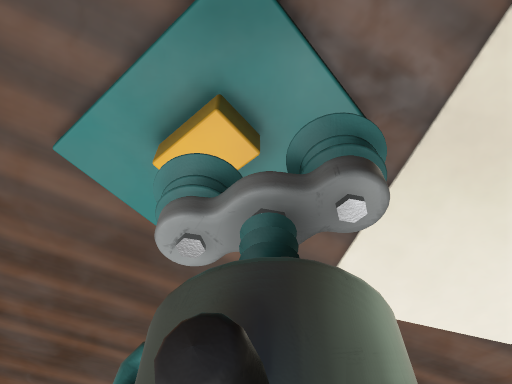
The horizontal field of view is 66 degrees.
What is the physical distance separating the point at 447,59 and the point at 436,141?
5.1 cm

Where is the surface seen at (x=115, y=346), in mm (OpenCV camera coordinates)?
(-139, 153, 389)

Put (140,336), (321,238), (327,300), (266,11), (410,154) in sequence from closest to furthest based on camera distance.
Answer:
(327,300) → (266,11) → (410,154) → (321,238) → (140,336)

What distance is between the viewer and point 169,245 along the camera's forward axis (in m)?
0.119

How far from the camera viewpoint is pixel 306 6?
20.1cm

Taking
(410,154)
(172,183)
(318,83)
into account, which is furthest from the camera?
(410,154)

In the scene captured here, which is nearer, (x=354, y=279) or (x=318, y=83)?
(x=354, y=279)

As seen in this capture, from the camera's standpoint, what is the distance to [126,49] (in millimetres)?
215

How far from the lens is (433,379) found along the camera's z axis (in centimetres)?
42.7

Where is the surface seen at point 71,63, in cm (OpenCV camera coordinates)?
(-10.3, -7.2, 21.9)

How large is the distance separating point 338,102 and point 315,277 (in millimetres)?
174

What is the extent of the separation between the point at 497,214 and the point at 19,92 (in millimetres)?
325

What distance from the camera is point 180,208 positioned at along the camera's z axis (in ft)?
0.373

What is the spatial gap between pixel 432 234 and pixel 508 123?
0.309ft

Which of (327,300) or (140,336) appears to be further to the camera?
(140,336)

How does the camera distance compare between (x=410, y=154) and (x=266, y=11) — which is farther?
(x=410, y=154)

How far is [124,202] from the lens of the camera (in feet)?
0.877

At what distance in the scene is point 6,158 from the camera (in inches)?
10.11

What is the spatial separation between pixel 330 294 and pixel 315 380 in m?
0.015

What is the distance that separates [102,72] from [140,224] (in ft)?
0.378

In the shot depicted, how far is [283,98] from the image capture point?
0.221 metres

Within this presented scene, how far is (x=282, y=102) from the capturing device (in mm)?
222

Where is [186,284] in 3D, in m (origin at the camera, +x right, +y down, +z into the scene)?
(-0.013, 0.017, 0.071)
